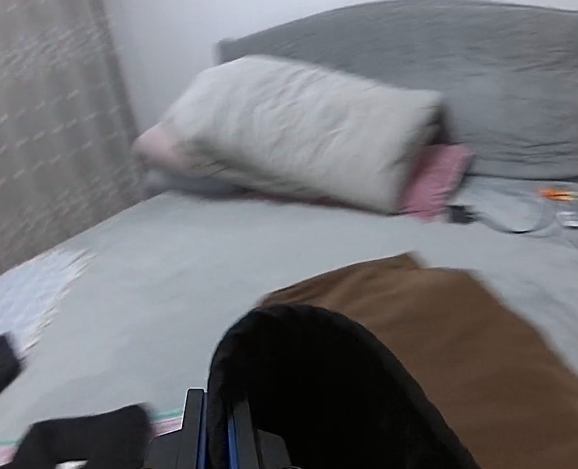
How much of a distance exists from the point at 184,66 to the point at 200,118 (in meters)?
1.010

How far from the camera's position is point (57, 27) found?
2027mm

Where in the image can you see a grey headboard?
(514,82)

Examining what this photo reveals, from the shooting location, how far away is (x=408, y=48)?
4.438 feet

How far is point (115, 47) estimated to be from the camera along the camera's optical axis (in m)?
2.349

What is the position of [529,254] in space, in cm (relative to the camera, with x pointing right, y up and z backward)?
(59.2, -2.6, -87.3)

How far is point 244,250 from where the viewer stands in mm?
1101

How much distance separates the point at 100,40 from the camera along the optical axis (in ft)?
7.397

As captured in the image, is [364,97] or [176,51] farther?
[176,51]

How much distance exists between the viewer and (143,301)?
931mm

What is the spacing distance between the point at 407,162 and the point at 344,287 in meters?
0.582

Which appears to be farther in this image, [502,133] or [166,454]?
[502,133]

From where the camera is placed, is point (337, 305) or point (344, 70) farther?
point (344, 70)

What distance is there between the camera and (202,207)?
152.0 cm

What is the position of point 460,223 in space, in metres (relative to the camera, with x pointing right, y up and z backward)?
(0.480, 0.043, -1.072)

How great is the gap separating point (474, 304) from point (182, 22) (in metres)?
2.113

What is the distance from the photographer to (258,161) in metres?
1.327

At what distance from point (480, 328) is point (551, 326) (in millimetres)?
202
